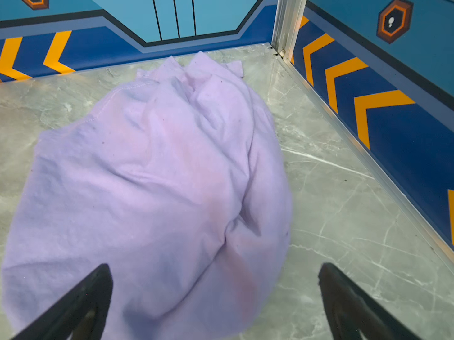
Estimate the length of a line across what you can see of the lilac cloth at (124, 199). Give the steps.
True size: about 25.4 cm
Endpoints: (21, 199), (291, 199)
Apparent size = 291 - 21 = 270 px
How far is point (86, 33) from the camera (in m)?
0.397
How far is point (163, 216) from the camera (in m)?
0.207
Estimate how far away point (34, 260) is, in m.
0.167
